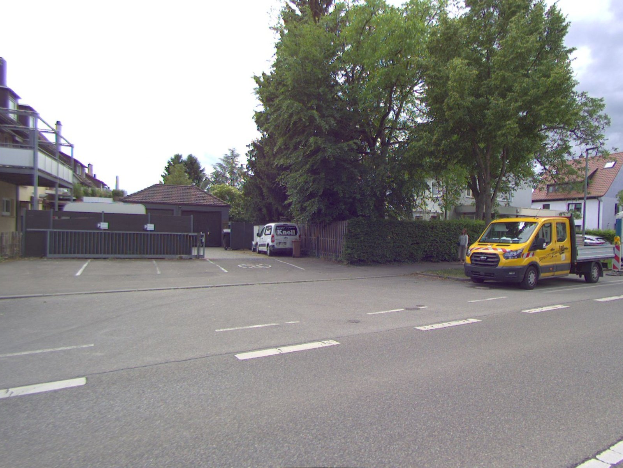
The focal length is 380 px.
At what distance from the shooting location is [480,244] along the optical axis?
11957mm

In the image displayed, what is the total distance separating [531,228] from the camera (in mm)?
11503

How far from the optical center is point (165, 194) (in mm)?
31207

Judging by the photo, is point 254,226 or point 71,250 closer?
point 71,250

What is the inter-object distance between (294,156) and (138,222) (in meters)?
8.00

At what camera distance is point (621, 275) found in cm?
1441

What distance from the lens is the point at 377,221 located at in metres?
17.4

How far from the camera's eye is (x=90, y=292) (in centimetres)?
940

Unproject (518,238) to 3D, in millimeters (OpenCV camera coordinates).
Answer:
(6202, 137, 11263)

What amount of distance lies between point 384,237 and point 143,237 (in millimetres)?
10803

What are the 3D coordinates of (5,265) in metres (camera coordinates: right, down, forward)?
(-9.78, 0.96, 12.58)

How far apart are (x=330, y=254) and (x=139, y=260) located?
8.44 meters

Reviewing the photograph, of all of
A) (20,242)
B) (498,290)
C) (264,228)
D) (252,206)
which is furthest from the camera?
(252,206)

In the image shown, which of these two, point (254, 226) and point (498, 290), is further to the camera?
point (254, 226)

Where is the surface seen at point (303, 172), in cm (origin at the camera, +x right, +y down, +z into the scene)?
(-34, -262, 1718)

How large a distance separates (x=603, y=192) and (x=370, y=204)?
47.3 metres

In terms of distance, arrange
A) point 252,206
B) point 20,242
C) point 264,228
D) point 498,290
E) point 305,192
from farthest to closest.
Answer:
1. point 252,206
2. point 264,228
3. point 305,192
4. point 20,242
5. point 498,290

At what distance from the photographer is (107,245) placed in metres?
16.7

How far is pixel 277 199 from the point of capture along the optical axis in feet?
81.0

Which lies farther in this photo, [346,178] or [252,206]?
[252,206]

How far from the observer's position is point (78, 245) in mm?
16329

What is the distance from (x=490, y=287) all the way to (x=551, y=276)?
4896mm

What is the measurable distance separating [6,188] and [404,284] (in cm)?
2190
